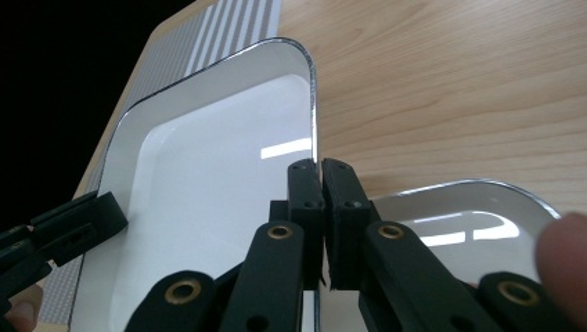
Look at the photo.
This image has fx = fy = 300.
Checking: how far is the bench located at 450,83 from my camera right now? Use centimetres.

18.6 cm

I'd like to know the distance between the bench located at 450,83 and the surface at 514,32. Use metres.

0.046 m

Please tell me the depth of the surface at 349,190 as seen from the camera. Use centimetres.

8.3 cm

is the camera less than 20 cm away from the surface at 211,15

no

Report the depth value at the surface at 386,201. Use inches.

6.4 in

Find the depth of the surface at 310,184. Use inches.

3.4 in

